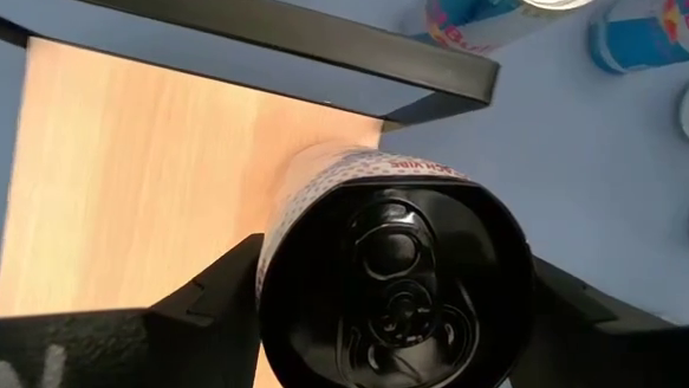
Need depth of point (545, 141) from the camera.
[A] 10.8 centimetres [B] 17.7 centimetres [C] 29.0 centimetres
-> [C] 29.0 centimetres
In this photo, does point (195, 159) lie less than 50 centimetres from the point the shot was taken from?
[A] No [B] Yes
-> [B] Yes
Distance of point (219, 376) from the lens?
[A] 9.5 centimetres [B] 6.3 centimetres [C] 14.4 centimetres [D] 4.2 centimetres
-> [B] 6.3 centimetres
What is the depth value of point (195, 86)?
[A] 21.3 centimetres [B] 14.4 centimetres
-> [A] 21.3 centimetres
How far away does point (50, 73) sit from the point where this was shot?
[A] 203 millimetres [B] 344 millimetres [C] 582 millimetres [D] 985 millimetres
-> [A] 203 millimetres
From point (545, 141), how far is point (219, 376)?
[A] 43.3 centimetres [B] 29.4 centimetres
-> [B] 29.4 centimetres
